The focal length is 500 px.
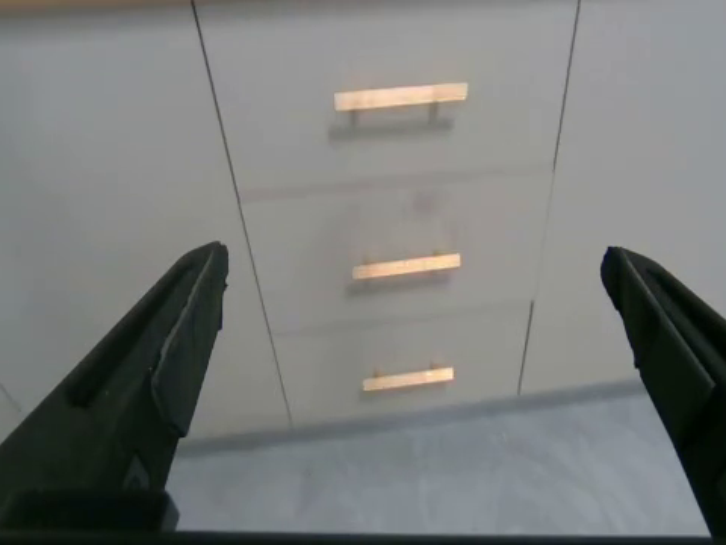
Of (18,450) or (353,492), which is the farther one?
(353,492)

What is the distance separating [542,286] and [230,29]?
58.7cm

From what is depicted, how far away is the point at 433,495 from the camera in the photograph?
849 mm

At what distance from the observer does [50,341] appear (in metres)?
0.749

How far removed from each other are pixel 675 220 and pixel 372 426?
0.638 metres

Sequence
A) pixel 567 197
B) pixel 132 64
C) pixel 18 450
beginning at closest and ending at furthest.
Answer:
pixel 18 450
pixel 132 64
pixel 567 197

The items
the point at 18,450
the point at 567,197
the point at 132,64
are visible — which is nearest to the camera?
the point at 18,450

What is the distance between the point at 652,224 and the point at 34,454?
858 mm

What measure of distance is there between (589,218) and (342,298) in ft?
1.290

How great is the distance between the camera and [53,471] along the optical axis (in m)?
0.070

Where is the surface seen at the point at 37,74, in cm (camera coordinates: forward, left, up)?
(53.2, 34.3, 20.8)

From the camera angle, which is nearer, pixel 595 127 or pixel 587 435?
pixel 595 127

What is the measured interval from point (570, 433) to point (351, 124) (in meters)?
0.706

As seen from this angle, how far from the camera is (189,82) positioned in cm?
55.4

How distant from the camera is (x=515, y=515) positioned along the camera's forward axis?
2.675ft

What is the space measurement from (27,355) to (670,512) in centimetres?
104.9

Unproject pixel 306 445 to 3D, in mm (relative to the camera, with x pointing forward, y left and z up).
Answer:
(940, 106, -327)

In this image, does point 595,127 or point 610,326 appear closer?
point 595,127

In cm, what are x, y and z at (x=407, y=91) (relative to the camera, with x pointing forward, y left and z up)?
(58.2, -5.3, 21.3)

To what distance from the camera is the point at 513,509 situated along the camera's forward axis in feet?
2.697

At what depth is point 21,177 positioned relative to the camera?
0.598 meters

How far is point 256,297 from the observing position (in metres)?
0.743

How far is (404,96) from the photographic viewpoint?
1.916ft
